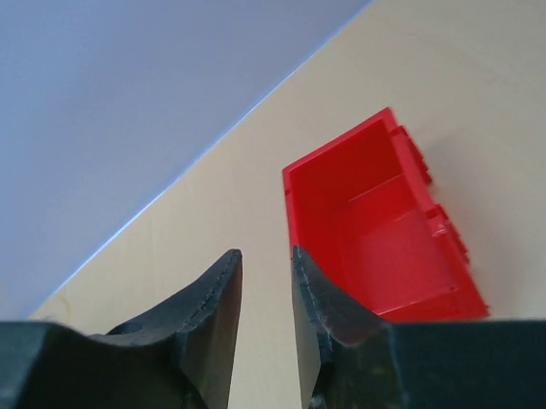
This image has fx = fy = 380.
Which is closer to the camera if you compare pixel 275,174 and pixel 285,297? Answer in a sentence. Of pixel 275,174 and pixel 285,297, nearest the camera position is pixel 285,297.
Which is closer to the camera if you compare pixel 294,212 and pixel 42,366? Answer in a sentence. Of pixel 294,212 and pixel 42,366, nearest the camera position is pixel 42,366.
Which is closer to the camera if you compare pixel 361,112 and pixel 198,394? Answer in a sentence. Of pixel 361,112 and pixel 198,394, nearest the camera position is pixel 198,394.
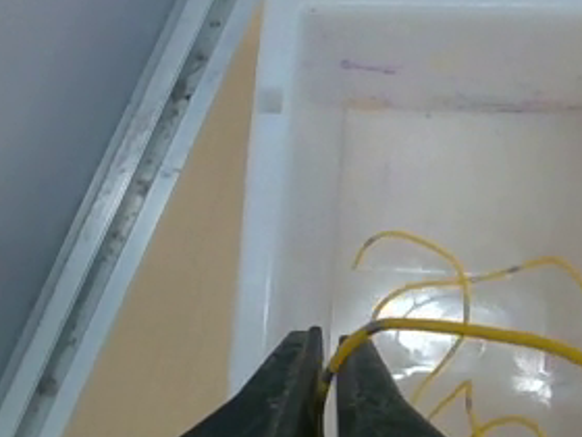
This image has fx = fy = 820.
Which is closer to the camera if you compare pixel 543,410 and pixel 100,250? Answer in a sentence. Of pixel 543,410 and pixel 100,250, nearest the camera position is pixel 543,410.
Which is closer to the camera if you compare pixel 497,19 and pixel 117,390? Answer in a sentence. Of pixel 497,19 and pixel 117,390, nearest the camera position is pixel 497,19.
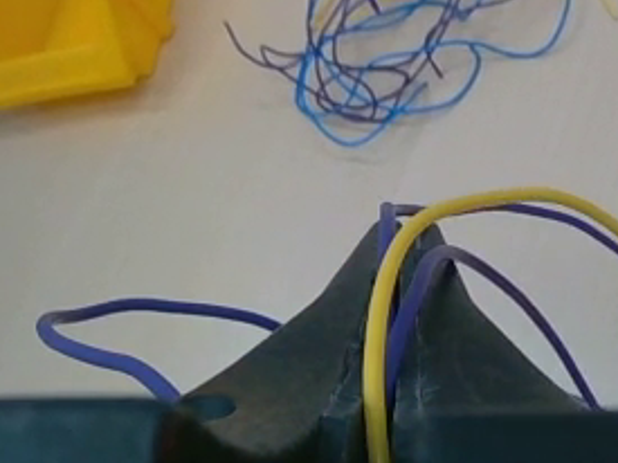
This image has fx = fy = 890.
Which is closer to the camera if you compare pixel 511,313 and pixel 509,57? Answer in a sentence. Of pixel 511,313 and pixel 509,57, nearest the camera position is pixel 511,313.
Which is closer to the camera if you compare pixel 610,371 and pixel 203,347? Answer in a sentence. Of pixel 610,371 and pixel 203,347, nearest the camera position is pixel 610,371.
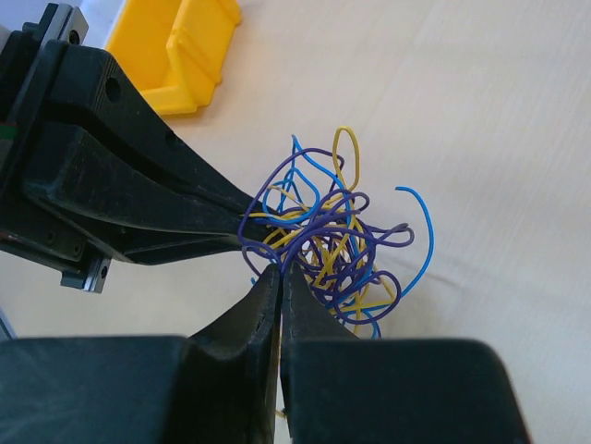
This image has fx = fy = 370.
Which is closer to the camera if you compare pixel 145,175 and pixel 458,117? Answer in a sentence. Of pixel 145,175 and pixel 458,117, nearest the camera position is pixel 145,175.
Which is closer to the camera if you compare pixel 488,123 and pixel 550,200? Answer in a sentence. Of pixel 488,123 and pixel 550,200, nearest the camera position is pixel 550,200.
